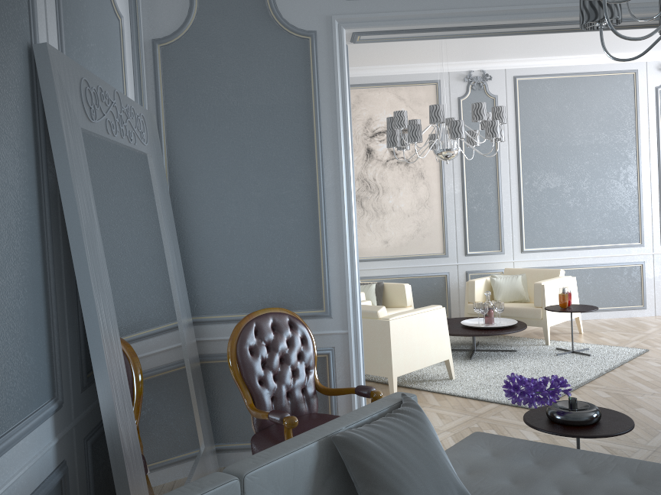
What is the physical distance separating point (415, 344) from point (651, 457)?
167cm

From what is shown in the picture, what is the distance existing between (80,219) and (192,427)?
4.62ft

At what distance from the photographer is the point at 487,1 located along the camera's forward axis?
134 inches

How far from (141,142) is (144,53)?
2.31 feet

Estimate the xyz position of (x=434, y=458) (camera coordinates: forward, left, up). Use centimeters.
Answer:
(193, -29, -60)

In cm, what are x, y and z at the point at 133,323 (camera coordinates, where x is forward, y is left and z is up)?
(234, 68, -26)

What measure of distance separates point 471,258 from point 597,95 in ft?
7.03

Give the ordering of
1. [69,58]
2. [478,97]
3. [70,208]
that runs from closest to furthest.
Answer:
1. [70,208]
2. [69,58]
3. [478,97]

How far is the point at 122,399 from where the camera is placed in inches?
79.4

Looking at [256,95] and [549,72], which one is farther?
[549,72]

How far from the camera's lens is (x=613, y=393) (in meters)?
4.47

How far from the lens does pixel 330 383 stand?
345cm

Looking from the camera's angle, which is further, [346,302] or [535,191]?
[535,191]

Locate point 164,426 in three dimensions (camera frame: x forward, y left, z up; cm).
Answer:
(251, 62, -67)

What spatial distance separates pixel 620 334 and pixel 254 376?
4511 mm

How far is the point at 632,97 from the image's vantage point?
7136 millimetres

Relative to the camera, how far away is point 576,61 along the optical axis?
23.2 ft

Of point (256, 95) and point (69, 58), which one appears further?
point (256, 95)

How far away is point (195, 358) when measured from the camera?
3252mm

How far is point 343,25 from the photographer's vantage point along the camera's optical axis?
3.39 m

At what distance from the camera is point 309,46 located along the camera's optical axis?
3.37 metres

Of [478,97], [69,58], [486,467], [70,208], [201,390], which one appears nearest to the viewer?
[70,208]

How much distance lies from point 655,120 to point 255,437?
5973 mm
